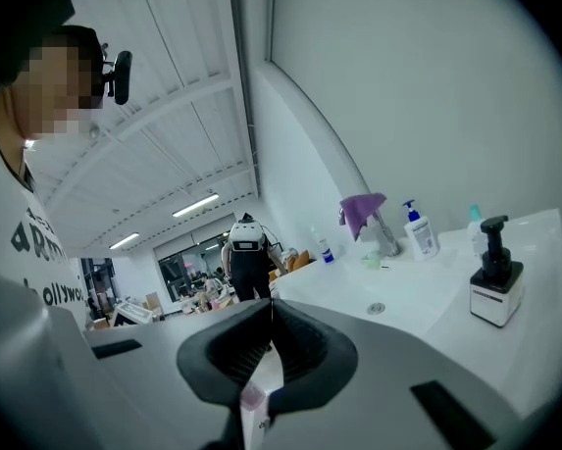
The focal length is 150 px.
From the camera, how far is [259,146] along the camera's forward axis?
84.67 inches

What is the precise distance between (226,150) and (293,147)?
5.926ft

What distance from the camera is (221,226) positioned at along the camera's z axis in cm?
403.8

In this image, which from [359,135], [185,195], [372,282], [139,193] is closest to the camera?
[372,282]

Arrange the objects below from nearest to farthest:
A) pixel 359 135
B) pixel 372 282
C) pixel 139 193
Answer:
pixel 372 282, pixel 359 135, pixel 139 193

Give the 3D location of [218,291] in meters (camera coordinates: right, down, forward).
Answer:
(-1.827, 1.956, 3.889)

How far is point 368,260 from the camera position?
0.516 m

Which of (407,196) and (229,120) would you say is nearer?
(407,196)

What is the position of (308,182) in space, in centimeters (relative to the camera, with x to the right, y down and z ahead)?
(20.8, -31.8, 108.8)

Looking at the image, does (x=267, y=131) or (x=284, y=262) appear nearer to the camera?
(x=267, y=131)

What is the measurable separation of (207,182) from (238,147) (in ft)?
3.295

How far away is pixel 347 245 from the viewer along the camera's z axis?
872mm

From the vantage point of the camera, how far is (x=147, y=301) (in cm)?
336.5

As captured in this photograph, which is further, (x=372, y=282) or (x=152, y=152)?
(x=152, y=152)

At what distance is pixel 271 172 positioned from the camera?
209.1 cm

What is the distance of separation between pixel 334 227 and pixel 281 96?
98.8 centimetres

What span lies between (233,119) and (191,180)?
1.572m

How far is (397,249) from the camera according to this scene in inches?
17.45

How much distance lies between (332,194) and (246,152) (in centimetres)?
211.9

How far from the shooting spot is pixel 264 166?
2399 mm

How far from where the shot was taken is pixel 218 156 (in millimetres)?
2392

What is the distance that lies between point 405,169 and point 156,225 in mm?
4921

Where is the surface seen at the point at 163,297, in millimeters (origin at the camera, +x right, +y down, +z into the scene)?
(-3659, 2268, 3553)
